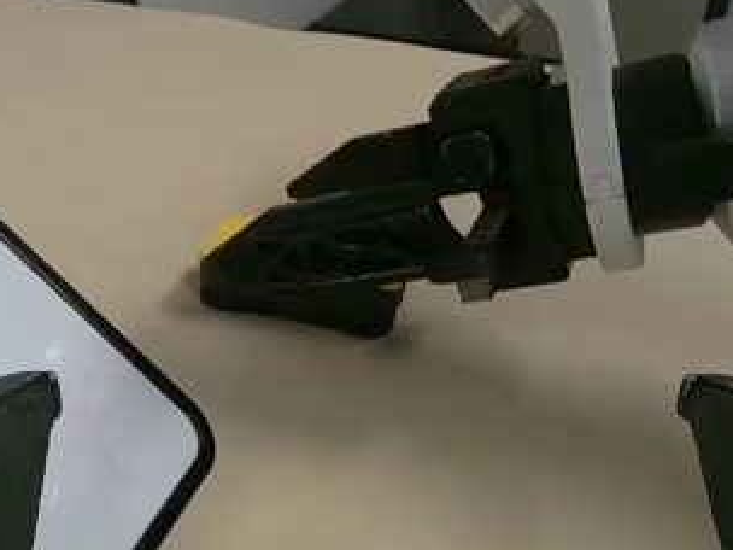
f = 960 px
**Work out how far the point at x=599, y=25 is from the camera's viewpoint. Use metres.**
Approx. 0.233 metres

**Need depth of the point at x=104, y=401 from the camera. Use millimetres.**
Approx. 216 millimetres

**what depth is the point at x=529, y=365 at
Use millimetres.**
Approx. 302 millimetres

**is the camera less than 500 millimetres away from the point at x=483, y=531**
Yes

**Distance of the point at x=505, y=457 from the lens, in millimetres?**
Approx. 263 millimetres

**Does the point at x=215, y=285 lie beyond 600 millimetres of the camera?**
No

